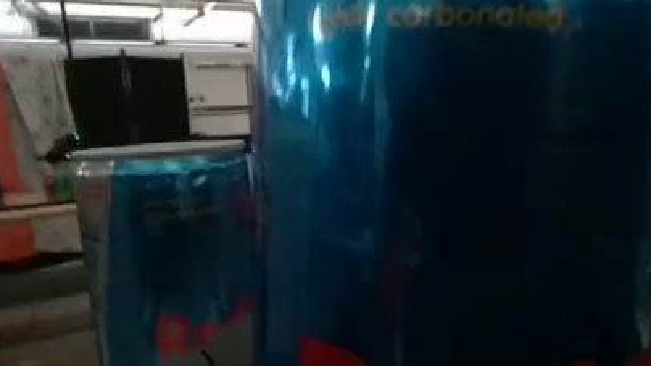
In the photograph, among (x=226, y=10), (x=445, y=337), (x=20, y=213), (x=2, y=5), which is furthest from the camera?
(x=226, y=10)

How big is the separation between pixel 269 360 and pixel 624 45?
0.05m

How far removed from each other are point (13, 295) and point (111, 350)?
278.1cm

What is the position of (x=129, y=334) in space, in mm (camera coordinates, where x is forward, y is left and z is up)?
(158, 58, -45)

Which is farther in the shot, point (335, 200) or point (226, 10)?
point (226, 10)

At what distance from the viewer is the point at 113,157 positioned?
0.544 feet

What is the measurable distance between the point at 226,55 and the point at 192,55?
0.27 metres

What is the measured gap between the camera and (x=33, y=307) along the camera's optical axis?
2592 millimetres

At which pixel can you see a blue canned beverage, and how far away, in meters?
[477, 215], 0.053 meters

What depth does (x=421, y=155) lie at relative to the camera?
0.05 meters

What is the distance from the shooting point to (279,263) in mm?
63

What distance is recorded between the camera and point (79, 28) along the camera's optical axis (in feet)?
13.03

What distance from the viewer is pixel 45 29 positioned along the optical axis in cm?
385.0

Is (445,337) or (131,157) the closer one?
(445,337)

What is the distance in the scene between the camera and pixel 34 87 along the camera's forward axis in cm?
383.4

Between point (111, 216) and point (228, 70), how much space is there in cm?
455.2

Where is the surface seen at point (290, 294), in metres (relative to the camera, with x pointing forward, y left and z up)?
(0.062, 0.004, -0.013)

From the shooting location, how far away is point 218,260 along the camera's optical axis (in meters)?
0.16
